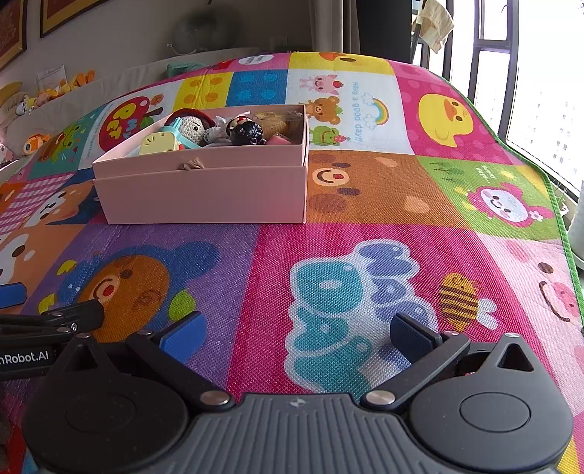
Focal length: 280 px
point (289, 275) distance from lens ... 18.7 cm
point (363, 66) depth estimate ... 45.5 cm
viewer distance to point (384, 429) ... 4.4 cm
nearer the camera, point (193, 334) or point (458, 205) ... Point (193, 334)
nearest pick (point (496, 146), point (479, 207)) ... Point (479, 207)
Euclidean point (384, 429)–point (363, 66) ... 56.4 cm
